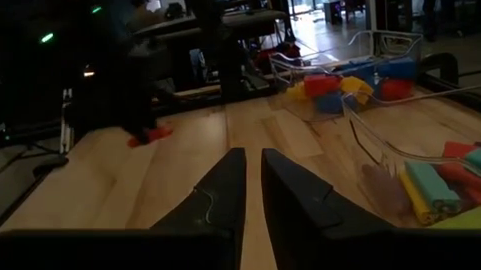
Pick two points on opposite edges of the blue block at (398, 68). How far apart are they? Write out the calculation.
Actual span ≈ 7.1 cm
Edge pixels: (377, 68), (416, 68)
Apparent span = 416 - 377 = 39 px
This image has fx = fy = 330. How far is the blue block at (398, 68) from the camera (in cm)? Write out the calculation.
Distance from the camera = focal length × actual span / apparent span = 330 × 7.1 / 39 = 60.1 cm
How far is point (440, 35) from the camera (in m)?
4.274
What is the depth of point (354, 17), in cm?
426.4
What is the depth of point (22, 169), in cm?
63.9
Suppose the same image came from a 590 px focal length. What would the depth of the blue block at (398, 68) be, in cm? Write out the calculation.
Distance from the camera = focal length × actual span / apparent span = 590 × 7.1 / 39 = 107.4 cm
